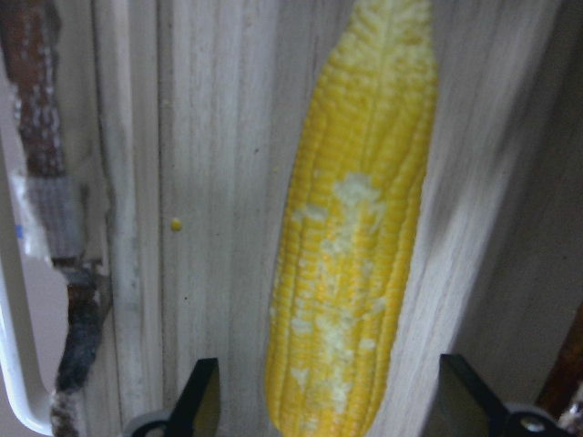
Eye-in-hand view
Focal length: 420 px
[request] tcp to the white handle along the approach axis, how far
Use centimeters. Answer in JSON.
[reply] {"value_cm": 0.6}
[request] How far must I translate sideways so my jaws align with the white handle? Use centimeters. Answer in JSON. Count right as positive.
[reply] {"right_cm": -11.9}
[request] Where is the white handle vertically relative to where my hand is pointing, in the wrist camera image? Use centimeters. Answer in JSON. Count down as positive.
[reply] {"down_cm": 1.2}
